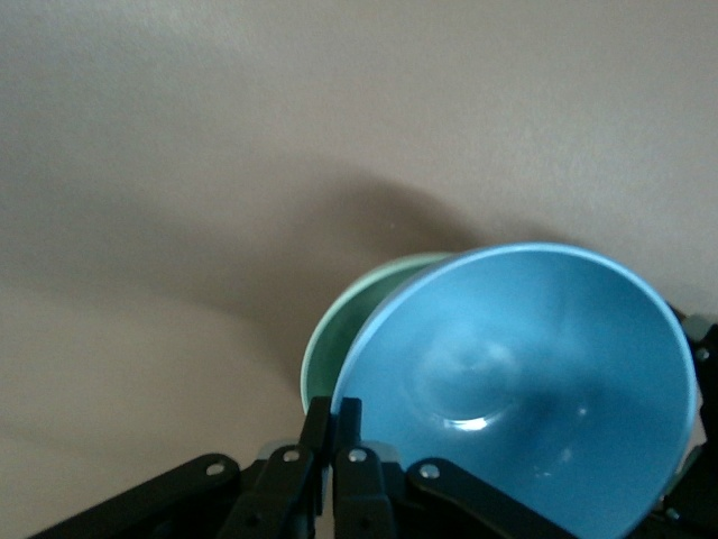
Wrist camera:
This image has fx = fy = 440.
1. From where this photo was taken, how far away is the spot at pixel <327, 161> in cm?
about 22.6 centimetres
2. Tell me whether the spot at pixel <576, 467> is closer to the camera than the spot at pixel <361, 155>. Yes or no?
yes
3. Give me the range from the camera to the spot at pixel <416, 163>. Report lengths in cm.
about 22.8 centimetres
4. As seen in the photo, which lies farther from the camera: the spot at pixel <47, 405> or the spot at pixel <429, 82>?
the spot at pixel <47, 405>
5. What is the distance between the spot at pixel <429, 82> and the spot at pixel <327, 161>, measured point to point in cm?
about 6.4 centimetres
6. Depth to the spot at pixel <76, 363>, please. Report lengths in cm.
about 26.0 centimetres
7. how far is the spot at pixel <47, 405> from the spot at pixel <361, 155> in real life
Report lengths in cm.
about 24.7 centimetres
